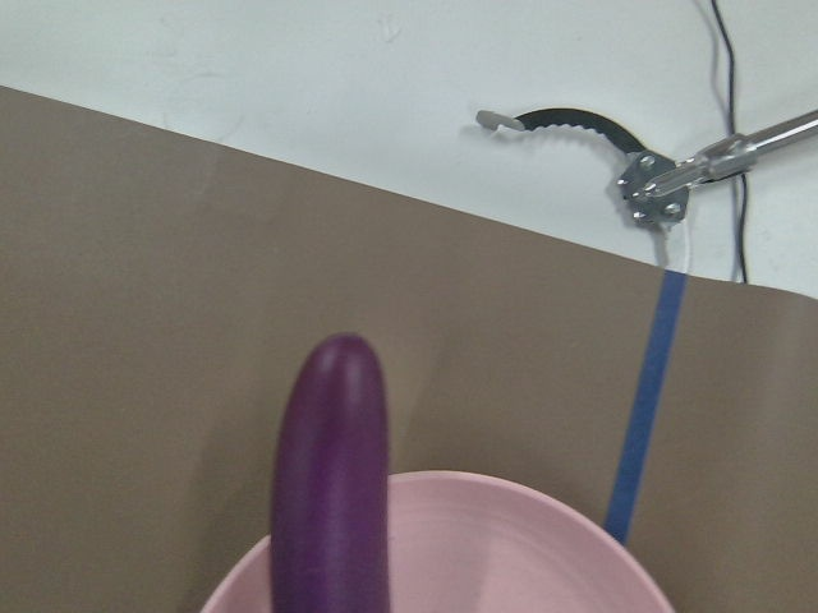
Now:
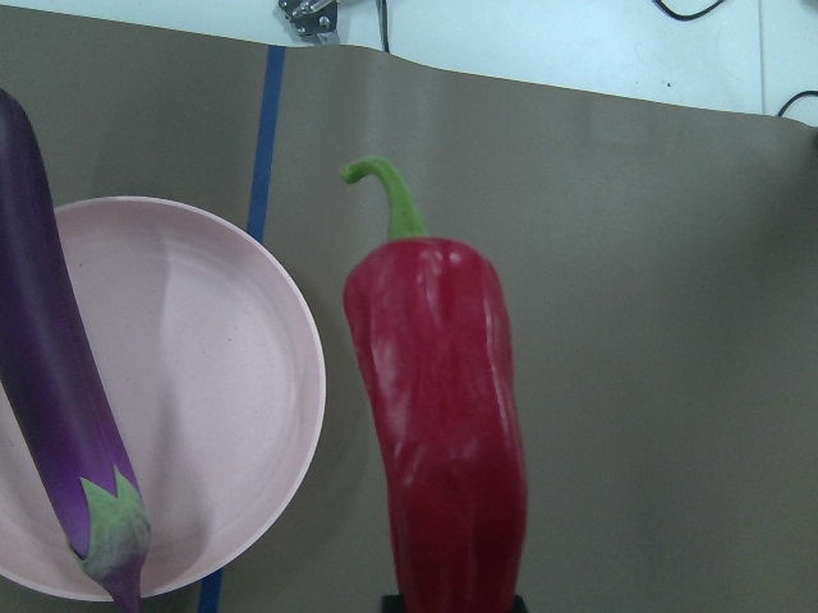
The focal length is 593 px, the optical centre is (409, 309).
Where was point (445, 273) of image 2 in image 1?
moved
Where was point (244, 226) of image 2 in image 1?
[604, 515]
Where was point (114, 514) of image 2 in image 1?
out of view
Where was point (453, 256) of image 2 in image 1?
moved
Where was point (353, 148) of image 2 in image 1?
[765, 429]
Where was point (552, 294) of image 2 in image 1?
out of view
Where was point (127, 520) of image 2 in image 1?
out of view
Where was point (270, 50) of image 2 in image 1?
[663, 276]
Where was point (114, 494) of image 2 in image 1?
out of view
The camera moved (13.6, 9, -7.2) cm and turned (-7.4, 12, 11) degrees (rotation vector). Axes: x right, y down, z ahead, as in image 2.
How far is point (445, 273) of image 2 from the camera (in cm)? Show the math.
Match in image 1: it moved, so can't triangulate
Depth by eye ≈ 12.6 cm
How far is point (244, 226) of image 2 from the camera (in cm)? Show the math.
Match in image 1: (604, 515)
Lens distortion: small
With the camera's turn undone = (604, 515) rotated by (7.4, -12, -11) degrees = (496, 399)
Shift in x = 496 − 244 = 252 px
Pixels from centre = 496 − 409 = 87 px
Depth = (focal length × move right − pixels from centre × move ahead) / shift = (593 × 13.6 − 87 × (-7.2)) / 252 = (8064.8 − (-626.4)) / 252 = 8691.2 / 252 = 34.5 cm
